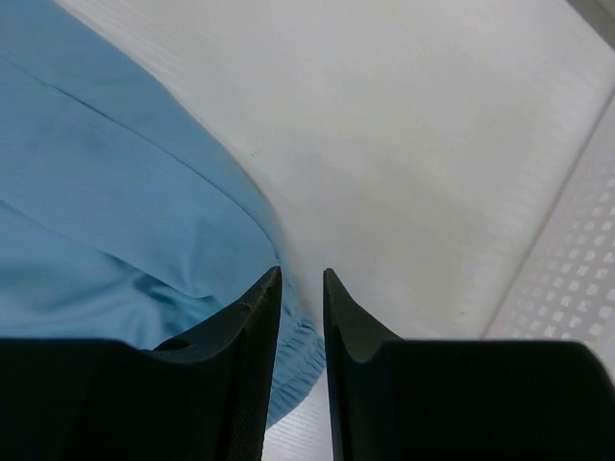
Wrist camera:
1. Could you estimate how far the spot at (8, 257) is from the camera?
Looks like 18.1 cm.
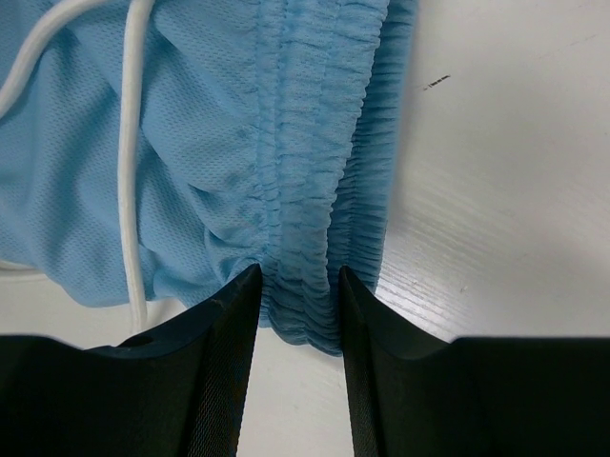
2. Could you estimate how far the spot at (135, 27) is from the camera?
Looks like 13.4 cm.
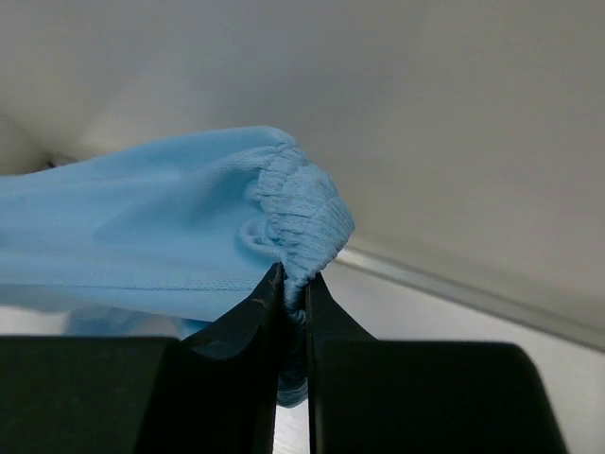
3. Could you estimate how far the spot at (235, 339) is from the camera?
Looks like 7.6 cm.
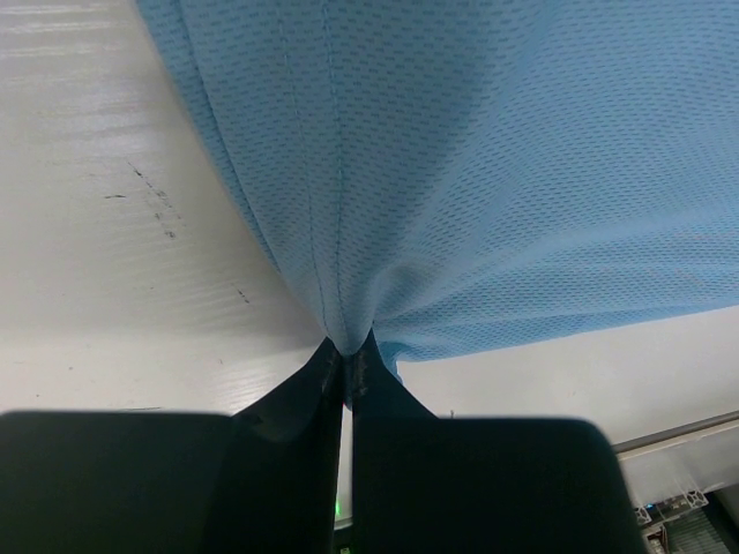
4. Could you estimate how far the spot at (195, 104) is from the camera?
Looks like 8.1 cm.
